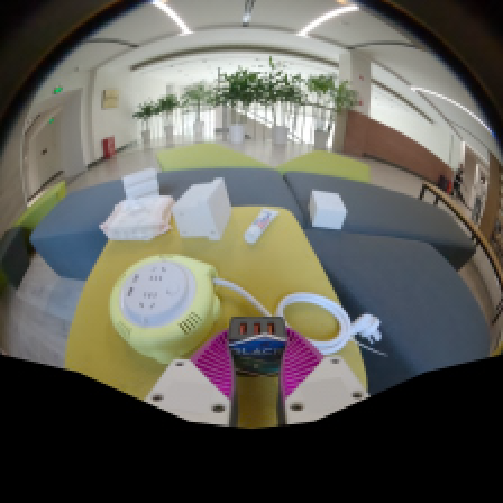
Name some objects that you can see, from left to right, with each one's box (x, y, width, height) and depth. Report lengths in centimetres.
- red fire extinguisher: [103, 137, 12, 22]; 330.4 cm
- round yellow power strip: [110, 254, 110, 110]; 18.4 cm
- green potted plant: [132, 99, 23, 45]; 403.0 cm
- green potted plant: [155, 94, 25, 45]; 411.9 cm
- white box: [173, 177, 58, 63]; 30.7 cm
- green potted plant: [182, 81, 34, 60]; 411.2 cm
- green potted plant: [216, 67, 44, 77]; 277.8 cm
- white tube: [245, 209, 33, 36]; 37.7 cm
- green potted plant: [258, 58, 47, 86]; 285.8 cm
- green potted plant: [305, 74, 30, 76]; 373.8 cm
- white box: [310, 191, 38, 38]; 45.3 cm

